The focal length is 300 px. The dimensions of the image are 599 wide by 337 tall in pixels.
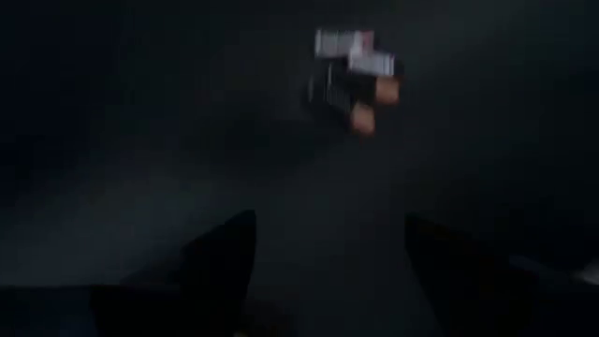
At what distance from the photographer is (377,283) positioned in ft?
0.807

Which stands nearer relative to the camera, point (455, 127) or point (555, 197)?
point (455, 127)

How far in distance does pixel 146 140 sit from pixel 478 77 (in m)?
0.239

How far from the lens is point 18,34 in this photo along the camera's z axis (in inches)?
6.78

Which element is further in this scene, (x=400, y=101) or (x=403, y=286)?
(x=403, y=286)

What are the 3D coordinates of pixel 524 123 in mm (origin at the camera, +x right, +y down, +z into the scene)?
(176, -38, 237)

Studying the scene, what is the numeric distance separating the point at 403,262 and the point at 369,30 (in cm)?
17.9

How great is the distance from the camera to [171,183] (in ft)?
0.666

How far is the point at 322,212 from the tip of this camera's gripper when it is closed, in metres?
0.116

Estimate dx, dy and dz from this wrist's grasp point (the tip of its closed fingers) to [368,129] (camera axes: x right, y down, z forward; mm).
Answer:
(35, -47, 95)

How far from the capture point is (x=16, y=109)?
0.589 ft

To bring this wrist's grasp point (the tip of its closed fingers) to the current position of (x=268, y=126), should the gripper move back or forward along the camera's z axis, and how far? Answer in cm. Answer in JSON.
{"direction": "forward", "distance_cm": 9.6}

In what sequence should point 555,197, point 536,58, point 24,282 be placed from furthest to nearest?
point 555,197
point 536,58
point 24,282

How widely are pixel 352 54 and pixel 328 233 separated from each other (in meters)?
0.128

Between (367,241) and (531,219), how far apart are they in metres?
0.148

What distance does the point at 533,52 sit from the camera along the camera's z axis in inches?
8.88

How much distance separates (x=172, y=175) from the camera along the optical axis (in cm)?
20.2

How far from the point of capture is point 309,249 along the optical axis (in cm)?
23.0

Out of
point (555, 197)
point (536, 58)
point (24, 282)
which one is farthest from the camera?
point (555, 197)

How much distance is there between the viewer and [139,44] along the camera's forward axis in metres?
0.183

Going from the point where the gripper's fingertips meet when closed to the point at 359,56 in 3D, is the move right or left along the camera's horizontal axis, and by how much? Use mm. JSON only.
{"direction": "right", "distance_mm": 28}

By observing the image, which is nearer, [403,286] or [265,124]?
[265,124]

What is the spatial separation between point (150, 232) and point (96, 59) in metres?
0.115

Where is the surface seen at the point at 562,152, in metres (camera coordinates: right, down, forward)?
(0.217, -0.016, 0.248)

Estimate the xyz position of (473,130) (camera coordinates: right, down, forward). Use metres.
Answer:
(0.132, -0.031, 0.231)

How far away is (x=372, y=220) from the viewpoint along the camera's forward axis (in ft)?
0.766

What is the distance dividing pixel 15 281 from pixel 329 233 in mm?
216
